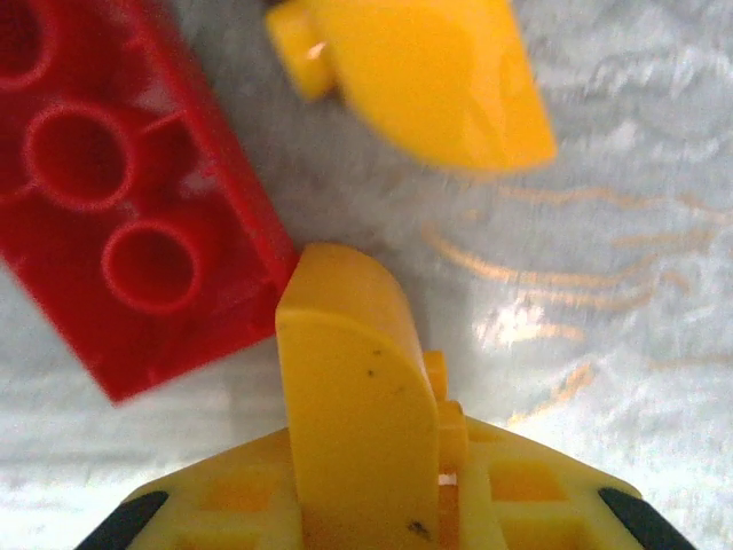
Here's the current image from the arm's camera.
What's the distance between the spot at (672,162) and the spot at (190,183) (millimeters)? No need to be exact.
89 mm
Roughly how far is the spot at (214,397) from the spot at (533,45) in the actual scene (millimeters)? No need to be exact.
90 mm
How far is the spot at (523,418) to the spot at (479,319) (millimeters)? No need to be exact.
28 mm
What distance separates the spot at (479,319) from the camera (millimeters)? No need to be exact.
93 mm
